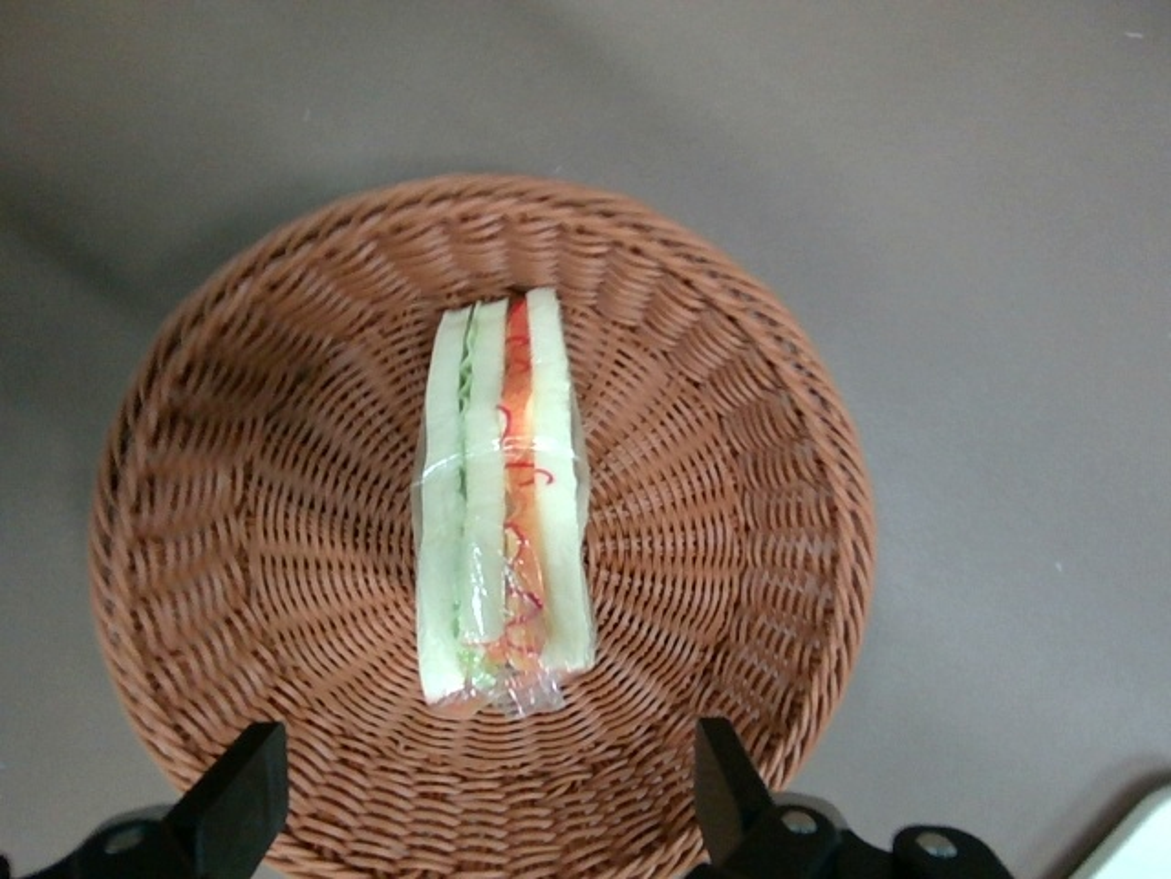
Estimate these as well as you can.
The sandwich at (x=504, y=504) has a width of 5.9 centimeters.
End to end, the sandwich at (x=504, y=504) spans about 15.1 centimeters.
